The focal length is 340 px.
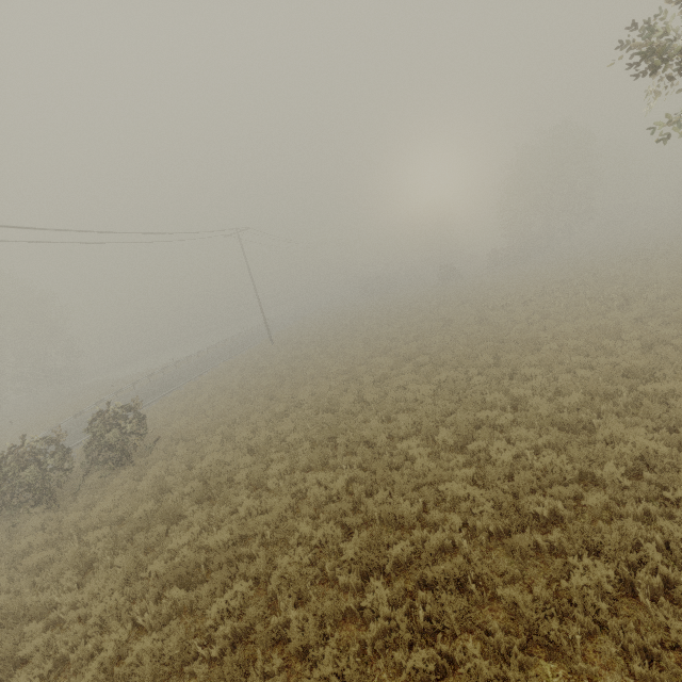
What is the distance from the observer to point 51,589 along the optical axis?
8.44 meters

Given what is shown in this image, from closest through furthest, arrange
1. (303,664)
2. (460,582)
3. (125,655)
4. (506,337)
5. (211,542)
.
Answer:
1. (303,664)
2. (460,582)
3. (125,655)
4. (211,542)
5. (506,337)

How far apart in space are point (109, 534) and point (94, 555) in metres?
0.64

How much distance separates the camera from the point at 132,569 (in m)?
7.83

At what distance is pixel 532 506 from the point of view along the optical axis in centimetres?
664

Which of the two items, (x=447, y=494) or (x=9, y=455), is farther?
(x=9, y=455)

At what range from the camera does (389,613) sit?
5500 millimetres

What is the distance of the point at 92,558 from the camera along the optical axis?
9180 mm

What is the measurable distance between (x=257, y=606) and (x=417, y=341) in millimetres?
16881

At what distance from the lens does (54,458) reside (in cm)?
1334

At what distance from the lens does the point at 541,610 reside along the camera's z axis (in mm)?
4980

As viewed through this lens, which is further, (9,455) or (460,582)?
(9,455)

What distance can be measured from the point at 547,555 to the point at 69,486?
16.8 meters

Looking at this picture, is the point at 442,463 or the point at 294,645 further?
the point at 442,463

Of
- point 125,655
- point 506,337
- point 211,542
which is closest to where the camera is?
point 125,655

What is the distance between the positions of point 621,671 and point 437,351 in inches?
586

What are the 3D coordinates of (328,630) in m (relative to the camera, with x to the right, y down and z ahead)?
(-0.19, 4.51, 5.32)

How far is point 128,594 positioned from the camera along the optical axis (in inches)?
297

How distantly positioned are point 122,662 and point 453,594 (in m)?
6.13

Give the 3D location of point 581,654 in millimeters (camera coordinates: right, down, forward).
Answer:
(3135, 4095, 4449)
